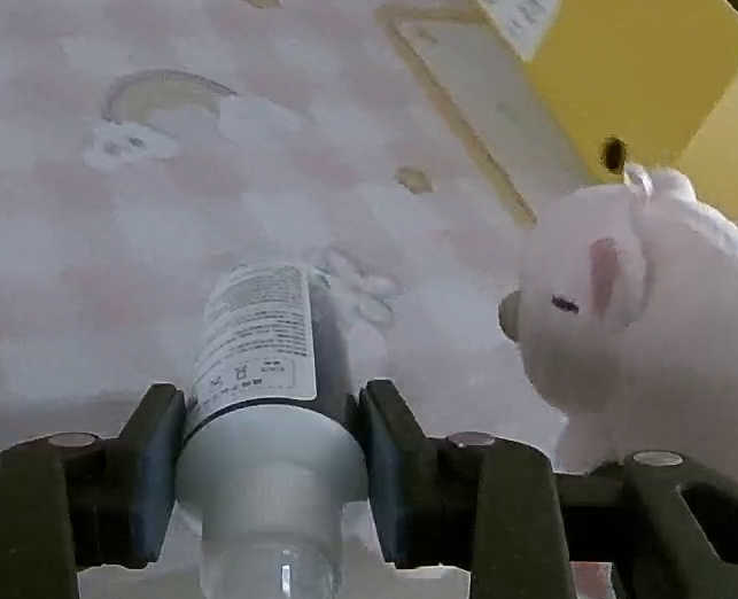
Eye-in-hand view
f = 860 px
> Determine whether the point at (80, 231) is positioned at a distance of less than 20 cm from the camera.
no
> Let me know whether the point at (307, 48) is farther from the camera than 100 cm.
no
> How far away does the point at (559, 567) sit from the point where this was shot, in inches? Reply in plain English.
Measured from the camera, the point at (559, 567) is 3.0 in away.
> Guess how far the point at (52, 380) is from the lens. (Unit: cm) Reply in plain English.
The camera is separated from the point at (52, 380) by 25.2 cm.
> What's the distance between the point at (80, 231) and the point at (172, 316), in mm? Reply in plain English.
A straight line from the point at (80, 231) to the point at (172, 316) would be 47 mm long.
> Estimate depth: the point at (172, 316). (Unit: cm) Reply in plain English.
The distance from the camera to the point at (172, 316) is 28.5 cm.
